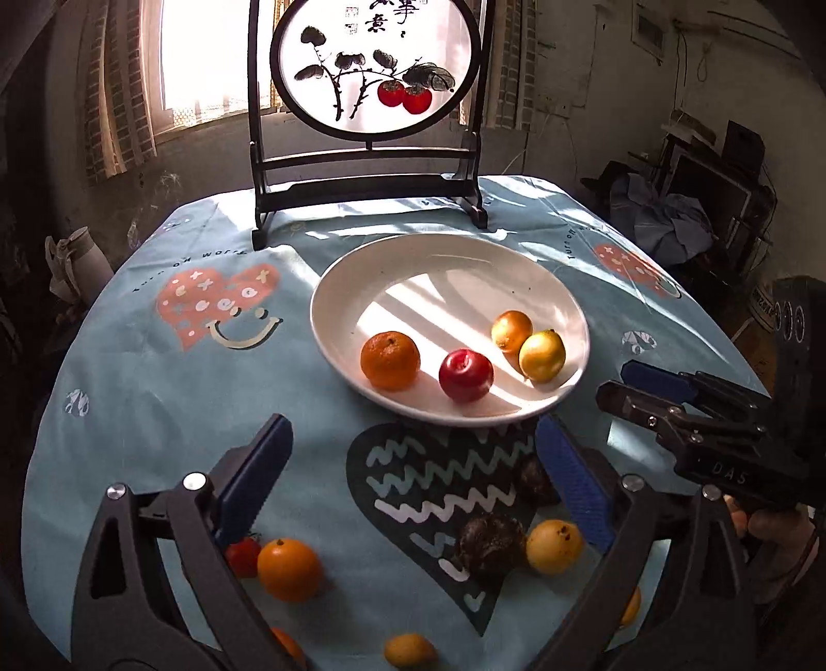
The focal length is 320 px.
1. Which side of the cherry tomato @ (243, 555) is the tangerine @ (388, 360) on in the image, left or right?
right
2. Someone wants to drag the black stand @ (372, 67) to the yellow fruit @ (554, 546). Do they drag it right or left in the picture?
right
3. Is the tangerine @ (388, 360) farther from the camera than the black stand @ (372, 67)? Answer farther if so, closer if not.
closer
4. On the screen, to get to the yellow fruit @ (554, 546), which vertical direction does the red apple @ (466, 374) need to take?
down
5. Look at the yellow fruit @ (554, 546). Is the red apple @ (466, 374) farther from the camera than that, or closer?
farther
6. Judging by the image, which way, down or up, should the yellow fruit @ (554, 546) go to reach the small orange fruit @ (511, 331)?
up
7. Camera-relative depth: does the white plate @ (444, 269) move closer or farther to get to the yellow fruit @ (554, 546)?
closer
